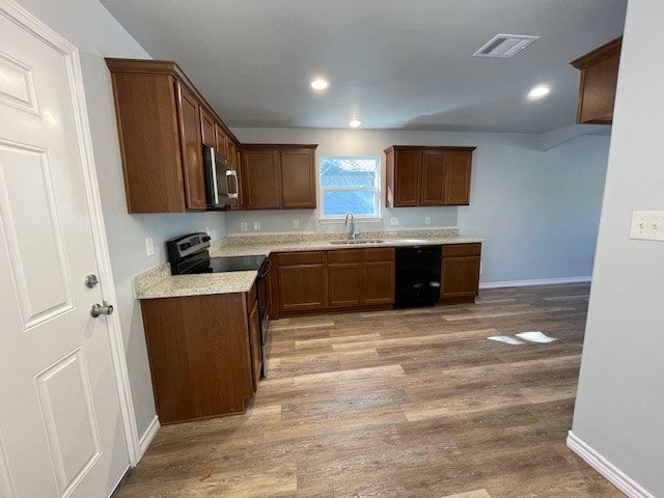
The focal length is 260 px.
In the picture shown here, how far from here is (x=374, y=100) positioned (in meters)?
2.76

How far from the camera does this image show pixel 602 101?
5.14ft

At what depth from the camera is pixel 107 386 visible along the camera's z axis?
1339 mm

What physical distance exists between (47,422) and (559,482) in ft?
7.66

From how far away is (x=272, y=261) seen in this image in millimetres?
3295

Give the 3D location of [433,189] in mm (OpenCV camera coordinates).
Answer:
(1474, -869, 3830)

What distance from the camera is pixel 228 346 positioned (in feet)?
5.73

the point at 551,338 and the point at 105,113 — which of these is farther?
the point at 551,338

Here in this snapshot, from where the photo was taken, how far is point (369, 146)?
394 centimetres

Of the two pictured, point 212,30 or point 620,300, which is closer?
point 620,300

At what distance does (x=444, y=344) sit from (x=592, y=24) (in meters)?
2.66

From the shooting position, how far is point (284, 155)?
350 cm

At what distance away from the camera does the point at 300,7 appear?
1.46 m

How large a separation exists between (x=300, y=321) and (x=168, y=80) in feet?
8.92

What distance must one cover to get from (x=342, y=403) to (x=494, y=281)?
3742 mm

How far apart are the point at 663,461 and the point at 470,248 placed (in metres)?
2.75

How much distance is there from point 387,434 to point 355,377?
1.96ft

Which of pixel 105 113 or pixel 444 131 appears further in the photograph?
pixel 444 131

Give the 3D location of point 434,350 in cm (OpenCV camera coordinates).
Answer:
(101, 100, 261)

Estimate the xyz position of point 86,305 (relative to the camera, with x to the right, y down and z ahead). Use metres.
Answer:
(-1.14, 0.26, 1.23)

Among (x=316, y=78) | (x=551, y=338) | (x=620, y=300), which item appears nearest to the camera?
(x=620, y=300)

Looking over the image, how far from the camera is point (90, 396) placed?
48.0 inches

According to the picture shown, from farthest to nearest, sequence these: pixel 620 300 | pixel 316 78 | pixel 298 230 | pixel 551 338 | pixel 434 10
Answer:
pixel 298 230 > pixel 551 338 > pixel 316 78 > pixel 434 10 > pixel 620 300
